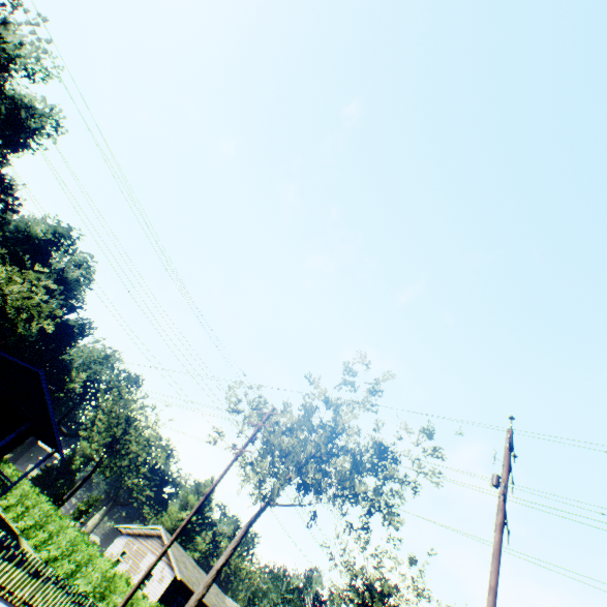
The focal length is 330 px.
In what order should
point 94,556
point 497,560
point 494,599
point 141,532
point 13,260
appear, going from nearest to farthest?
point 494,599, point 497,560, point 94,556, point 141,532, point 13,260

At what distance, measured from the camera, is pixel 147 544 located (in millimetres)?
33579

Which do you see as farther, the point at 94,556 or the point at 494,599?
the point at 94,556

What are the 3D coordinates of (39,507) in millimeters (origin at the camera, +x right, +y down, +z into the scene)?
(-21562, 16772, 26913)

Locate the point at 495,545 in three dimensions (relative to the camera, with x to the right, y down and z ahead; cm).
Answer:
(518, 652, 860)

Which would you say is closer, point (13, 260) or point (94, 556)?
point (94, 556)

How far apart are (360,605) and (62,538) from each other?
37601 millimetres

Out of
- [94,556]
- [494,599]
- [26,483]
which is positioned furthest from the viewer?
[26,483]

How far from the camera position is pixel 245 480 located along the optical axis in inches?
874

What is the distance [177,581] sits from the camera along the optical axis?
30.0m

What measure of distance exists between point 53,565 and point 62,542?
150 cm

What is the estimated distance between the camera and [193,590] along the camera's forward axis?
29.8 meters

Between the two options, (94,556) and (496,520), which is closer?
(496,520)

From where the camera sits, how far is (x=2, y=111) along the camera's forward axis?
4943 centimetres

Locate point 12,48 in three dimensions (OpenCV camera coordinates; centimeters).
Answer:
(-3560, -3120, 4223)

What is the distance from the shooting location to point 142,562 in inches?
1262

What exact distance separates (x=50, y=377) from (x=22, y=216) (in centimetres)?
3702

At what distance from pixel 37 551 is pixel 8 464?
16.8 metres

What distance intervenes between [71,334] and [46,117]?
38310mm

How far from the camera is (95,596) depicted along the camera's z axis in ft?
61.8

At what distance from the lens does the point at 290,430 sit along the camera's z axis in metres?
28.0

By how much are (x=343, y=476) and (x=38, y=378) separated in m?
23.4

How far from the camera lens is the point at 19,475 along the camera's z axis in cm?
3123
